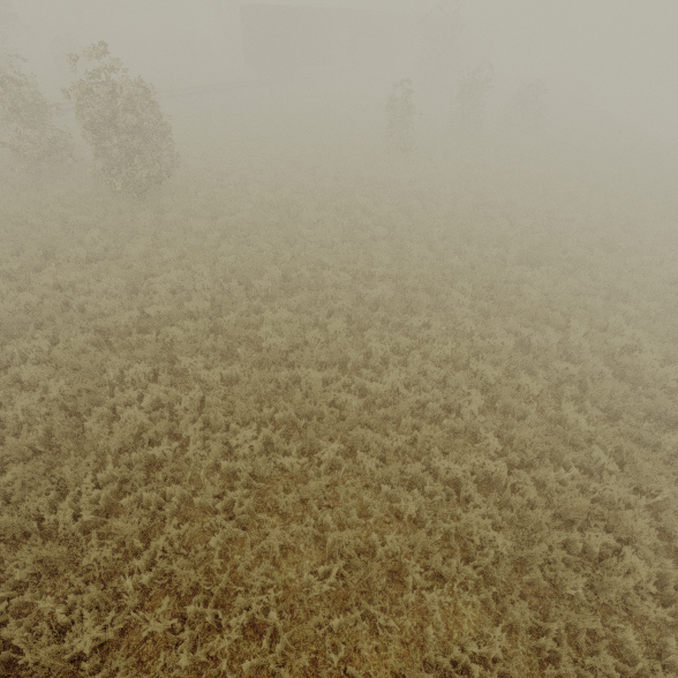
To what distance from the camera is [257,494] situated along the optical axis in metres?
6.48

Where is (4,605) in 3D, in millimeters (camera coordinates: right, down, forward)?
(-4443, 3542, 4751)

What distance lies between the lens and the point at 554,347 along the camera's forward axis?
9005 millimetres

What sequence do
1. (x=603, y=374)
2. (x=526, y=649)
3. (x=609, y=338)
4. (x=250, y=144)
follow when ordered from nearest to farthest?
(x=526, y=649) → (x=603, y=374) → (x=609, y=338) → (x=250, y=144)

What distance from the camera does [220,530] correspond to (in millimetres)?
5651

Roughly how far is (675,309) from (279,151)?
59.5 feet

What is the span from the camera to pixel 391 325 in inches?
395

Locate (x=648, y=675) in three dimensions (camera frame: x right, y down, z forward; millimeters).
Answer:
(4132, 4495, 4884)

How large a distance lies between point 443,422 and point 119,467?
630 centimetres

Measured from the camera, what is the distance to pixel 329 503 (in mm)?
6453

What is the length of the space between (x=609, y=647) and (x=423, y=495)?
10.4ft

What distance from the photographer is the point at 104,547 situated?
17.1 feet

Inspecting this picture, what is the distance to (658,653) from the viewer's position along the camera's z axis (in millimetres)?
5230

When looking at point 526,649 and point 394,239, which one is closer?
point 526,649

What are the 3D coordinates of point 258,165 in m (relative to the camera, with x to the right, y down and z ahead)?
(-3.79, -8.16, 17.53)

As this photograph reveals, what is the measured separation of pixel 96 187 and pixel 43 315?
30.6 ft

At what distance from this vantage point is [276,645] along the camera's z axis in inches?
195

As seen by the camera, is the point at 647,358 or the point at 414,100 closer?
the point at 647,358

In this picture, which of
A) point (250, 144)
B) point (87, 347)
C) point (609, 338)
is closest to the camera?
point (87, 347)
